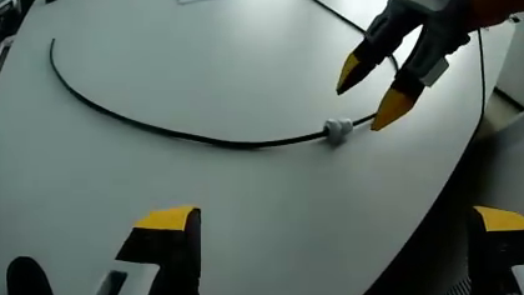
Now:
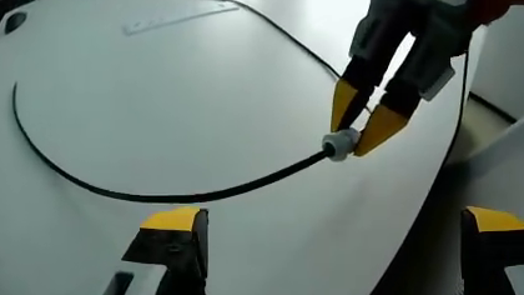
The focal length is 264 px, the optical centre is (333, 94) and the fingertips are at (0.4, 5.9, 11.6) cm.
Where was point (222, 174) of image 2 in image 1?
[266, 124]
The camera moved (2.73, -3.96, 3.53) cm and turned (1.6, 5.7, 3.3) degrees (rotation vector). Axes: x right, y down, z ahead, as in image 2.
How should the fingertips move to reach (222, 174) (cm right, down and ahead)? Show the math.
In image 1: (266, 124)
Lens distortion: too large to triangulate
Depth ≈ 24.9 cm
Right of the camera ≈ -11.6 cm
Down from the camera ≈ 8.3 cm
Offset = (right, down, depth) - fingertips = (-11.6, 8.3, 24.9) - (0.4, 5.9, 11.6) = (-12.0, 2.4, 13.3) cm
Between the fingers? no
